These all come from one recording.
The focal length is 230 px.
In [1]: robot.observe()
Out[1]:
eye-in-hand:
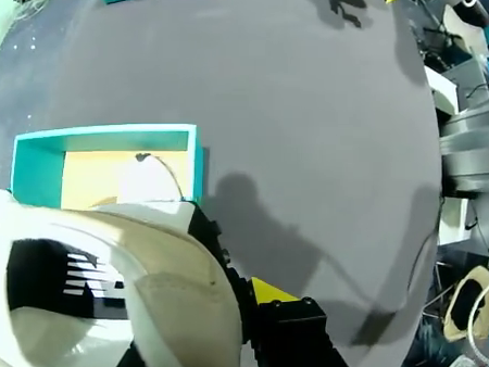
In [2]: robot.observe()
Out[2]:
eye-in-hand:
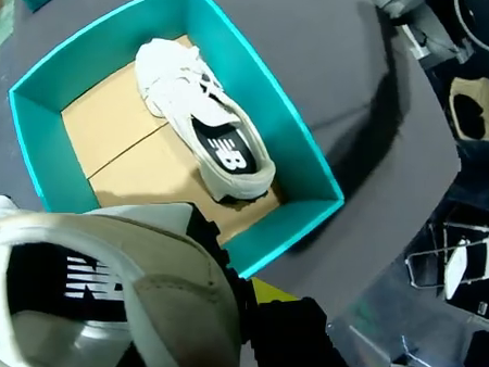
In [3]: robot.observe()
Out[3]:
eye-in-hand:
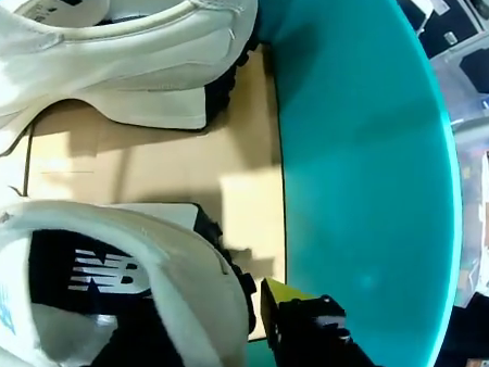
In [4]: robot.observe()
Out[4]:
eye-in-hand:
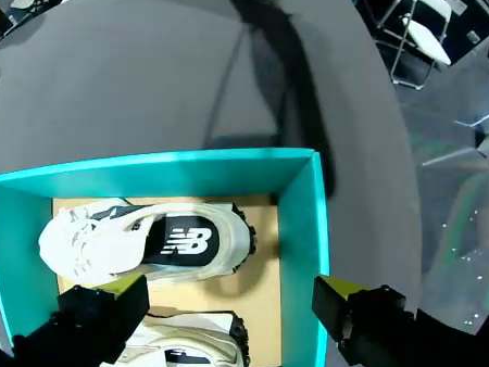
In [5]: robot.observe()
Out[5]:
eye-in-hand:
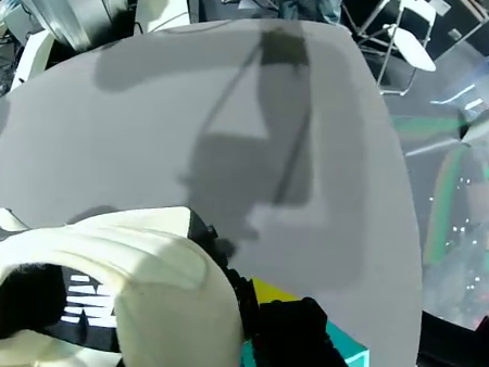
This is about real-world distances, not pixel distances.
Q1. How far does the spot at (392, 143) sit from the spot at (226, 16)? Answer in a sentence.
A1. A string stretched from the spot at (226, 16) to the spot at (392, 143) would measure 152.8 centimeters.

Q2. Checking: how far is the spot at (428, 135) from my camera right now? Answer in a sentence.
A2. The spot at (428, 135) is at a depth of 147.3 centimeters.

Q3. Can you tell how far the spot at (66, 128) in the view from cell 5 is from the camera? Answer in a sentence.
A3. Measured from the camera, the spot at (66, 128) in the view from cell 5 is 33.6 centimeters away.

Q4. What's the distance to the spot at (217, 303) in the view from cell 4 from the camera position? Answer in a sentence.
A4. The camera is separated from the spot at (217, 303) in the view from cell 4 by 27.7 centimeters.

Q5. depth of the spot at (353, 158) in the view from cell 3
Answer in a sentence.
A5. The distance from the camera to the spot at (353, 158) in the view from cell 3 is 10.8 centimeters.

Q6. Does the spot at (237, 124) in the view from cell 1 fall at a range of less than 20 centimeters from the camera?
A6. no

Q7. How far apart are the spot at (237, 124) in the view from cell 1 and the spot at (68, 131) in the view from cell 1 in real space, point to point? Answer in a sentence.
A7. The vector from the spot at (237, 124) in the view from cell 1 to the spot at (68, 131) in the view from cell 1 has a length of 27.4 centimeters.

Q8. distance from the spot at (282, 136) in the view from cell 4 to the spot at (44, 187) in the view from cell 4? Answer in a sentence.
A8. The actual distance between the spot at (282, 136) in the view from cell 4 and the spot at (44, 187) in the view from cell 4 is close to 33.5 centimeters.

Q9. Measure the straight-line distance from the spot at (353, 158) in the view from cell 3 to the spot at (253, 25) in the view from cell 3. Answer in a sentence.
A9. Between the spot at (353, 158) in the view from cell 3 and the spot at (253, 25) in the view from cell 3, the distance is 8.8 centimeters.

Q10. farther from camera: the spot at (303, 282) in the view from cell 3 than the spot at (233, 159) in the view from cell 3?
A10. no

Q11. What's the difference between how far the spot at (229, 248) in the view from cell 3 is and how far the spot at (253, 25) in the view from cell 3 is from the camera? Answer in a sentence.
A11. Along the optical axis, the spot at (229, 248) in the view from cell 3 is offset behind the spot at (253, 25) in the view from cell 3 by 5.9 centimeters.

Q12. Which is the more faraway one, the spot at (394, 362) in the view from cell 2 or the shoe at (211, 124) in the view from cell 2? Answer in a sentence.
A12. As for the spot at (394, 362) in the view from cell 2 and the shoe at (211, 124) in the view from cell 2, the farther away is the spot at (394, 362) in the view from cell 2.

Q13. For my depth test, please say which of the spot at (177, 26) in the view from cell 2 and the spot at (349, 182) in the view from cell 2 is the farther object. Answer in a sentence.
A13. Comparing the spot at (177, 26) in the view from cell 2 with the spot at (349, 182) in the view from cell 2, the object at greater depth is the spot at (349, 182) in the view from cell 2.

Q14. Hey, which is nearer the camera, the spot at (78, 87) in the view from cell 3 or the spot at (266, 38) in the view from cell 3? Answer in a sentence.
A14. Of the two, the spot at (78, 87) in the view from cell 3 and the spot at (266, 38) in the view from cell 3, the one nearest the camera is the spot at (78, 87) in the view from cell 3.

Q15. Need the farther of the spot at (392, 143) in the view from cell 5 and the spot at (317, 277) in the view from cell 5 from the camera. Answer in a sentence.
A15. Measured from the camera, the farther of the spot at (392, 143) in the view from cell 5 and the spot at (317, 277) in the view from cell 5 is the spot at (392, 143) in the view from cell 5.

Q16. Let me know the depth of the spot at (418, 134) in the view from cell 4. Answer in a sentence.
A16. Looking through the camera, the spot at (418, 134) in the view from cell 4 is about 130.1 centimeters away.

